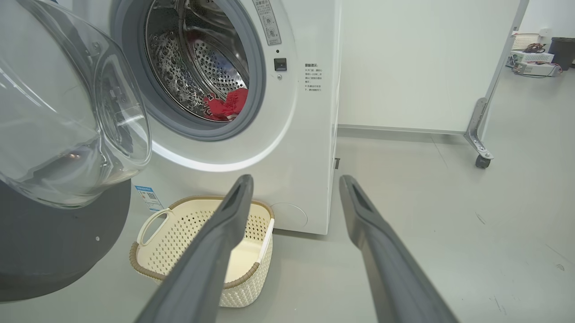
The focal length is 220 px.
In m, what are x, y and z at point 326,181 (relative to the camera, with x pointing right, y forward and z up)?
(0.086, 0.479, -0.046)

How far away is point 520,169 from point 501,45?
46.5cm

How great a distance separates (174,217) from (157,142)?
7.56 inches

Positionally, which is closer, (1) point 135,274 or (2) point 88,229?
(2) point 88,229

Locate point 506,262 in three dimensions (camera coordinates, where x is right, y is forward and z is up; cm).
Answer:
(54.4, 52.0, -25.5)

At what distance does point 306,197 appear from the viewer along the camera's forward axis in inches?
20.41

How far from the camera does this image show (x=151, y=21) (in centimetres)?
48.7

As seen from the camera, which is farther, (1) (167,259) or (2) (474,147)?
(2) (474,147)

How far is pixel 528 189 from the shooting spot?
71.7 centimetres

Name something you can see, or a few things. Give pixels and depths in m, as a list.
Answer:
- cream basket (242, 287): 0.394 m
- washing machine (310, 135): 0.423 m

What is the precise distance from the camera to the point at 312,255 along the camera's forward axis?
56.6 cm

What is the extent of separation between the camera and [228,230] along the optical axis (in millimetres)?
71

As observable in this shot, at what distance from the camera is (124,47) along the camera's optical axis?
419 mm

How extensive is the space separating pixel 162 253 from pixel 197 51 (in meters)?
0.611

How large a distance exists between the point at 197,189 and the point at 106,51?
0.368 metres

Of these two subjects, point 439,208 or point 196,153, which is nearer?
point 196,153

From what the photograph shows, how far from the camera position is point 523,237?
0.572 m

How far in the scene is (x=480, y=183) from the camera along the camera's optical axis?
76.4cm
